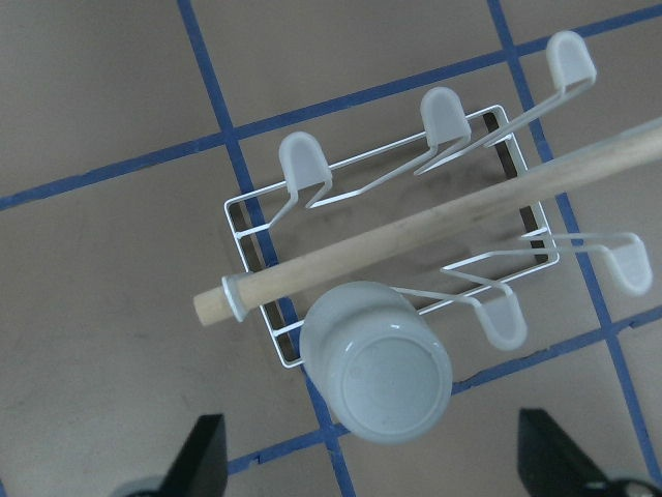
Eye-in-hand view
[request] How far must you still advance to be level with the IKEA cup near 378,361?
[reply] 5.0 cm
